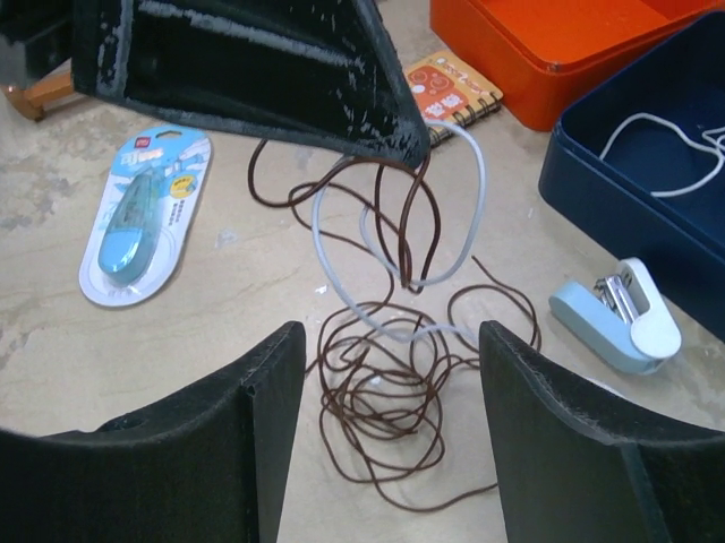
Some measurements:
**Question:** What lateral offset do the fingertips have to make up to be aligned with the orange tray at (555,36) (cm)?
**Answer:** Should be 14.1 centimeters to the right.

**Question:** hmm, the navy bin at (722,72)... left of my hand or right?
**Answer:** Looks like right.

**Question:** For alignment with the stapler at (619,319), is a rightward move of the end effector required? Reply YES or NO.
**Answer:** YES

**Question:** How far should you strafe to line up with the small orange notebook at (455,95) (cm)?
**Answer:** Should be 4.8 centimeters to the right.

**Question:** Range to the small orange notebook at (455,95) (cm)?
**Answer:** About 38.6 centimeters from the camera.

